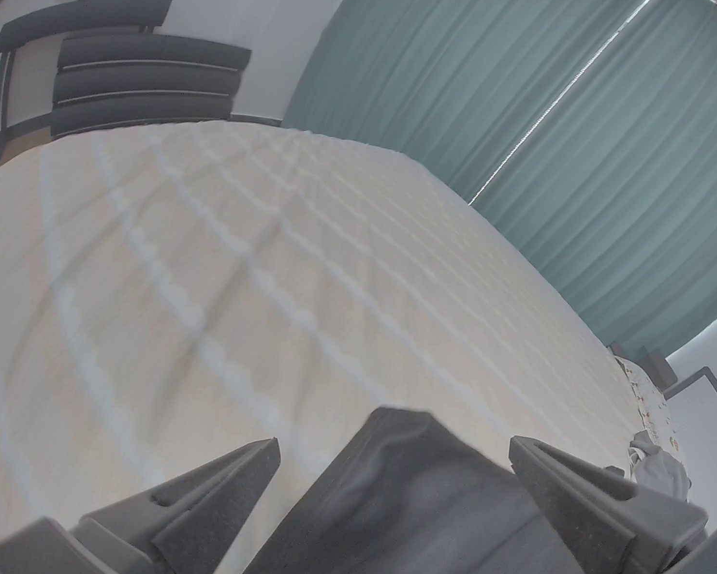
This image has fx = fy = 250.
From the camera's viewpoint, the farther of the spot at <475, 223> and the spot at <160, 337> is the spot at <475, 223>.
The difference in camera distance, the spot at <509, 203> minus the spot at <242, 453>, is one thousand two hundred twenty-four millimetres.
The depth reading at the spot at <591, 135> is nine hundred ten millimetres.
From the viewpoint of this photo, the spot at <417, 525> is one hundred twenty-one millimetres away.
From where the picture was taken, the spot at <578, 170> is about one thousand fifteen millimetres away.
